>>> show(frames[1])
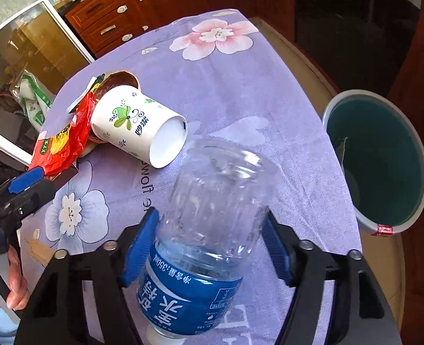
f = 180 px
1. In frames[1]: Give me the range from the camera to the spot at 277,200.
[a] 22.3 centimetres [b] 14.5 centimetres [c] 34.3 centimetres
b
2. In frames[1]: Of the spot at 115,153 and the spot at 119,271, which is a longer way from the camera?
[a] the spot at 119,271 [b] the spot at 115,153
b
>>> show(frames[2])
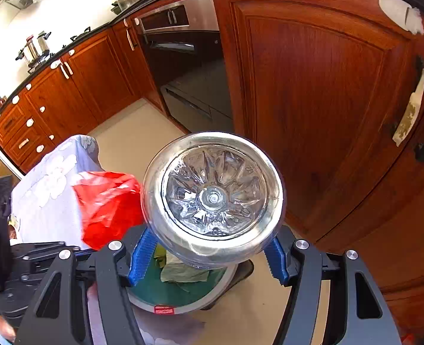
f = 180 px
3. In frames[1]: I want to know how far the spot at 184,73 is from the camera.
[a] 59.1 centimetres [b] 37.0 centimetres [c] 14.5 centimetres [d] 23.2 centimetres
d
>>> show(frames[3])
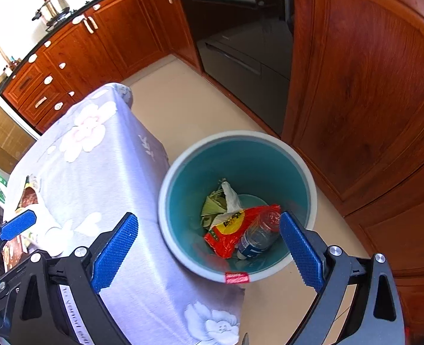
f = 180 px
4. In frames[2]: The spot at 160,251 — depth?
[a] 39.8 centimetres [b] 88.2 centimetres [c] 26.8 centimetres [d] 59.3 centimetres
a
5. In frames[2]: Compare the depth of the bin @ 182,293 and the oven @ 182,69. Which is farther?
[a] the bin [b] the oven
b
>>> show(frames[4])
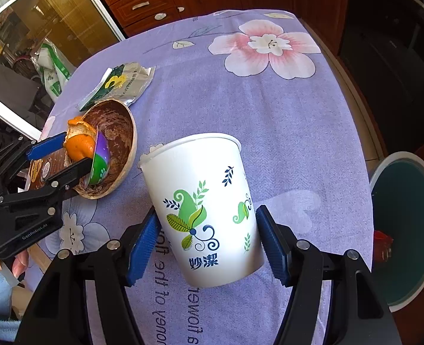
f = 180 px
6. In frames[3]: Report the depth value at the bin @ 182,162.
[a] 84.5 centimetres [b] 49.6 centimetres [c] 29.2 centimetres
c
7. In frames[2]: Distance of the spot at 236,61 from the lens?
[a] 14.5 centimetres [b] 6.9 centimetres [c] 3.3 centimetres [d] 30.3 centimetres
d
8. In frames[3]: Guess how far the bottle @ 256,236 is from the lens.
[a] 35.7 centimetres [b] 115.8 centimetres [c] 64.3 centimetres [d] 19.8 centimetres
a
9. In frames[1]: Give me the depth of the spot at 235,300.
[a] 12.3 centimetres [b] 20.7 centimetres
a
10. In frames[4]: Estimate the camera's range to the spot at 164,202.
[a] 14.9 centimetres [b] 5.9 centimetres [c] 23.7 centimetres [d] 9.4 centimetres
d
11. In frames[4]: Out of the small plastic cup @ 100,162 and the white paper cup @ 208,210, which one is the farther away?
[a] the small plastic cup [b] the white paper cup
a
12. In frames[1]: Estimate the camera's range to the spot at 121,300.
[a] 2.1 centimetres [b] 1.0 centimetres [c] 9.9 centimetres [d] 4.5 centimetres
d
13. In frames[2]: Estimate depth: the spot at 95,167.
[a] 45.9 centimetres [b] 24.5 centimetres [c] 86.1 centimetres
a
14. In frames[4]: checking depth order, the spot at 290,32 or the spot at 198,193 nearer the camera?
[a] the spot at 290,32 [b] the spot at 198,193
b
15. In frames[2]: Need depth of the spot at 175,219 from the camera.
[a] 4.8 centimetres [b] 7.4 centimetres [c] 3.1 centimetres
b
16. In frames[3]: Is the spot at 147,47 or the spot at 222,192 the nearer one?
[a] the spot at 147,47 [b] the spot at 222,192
b
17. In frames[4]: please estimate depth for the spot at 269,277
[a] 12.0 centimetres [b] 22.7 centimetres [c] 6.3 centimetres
a
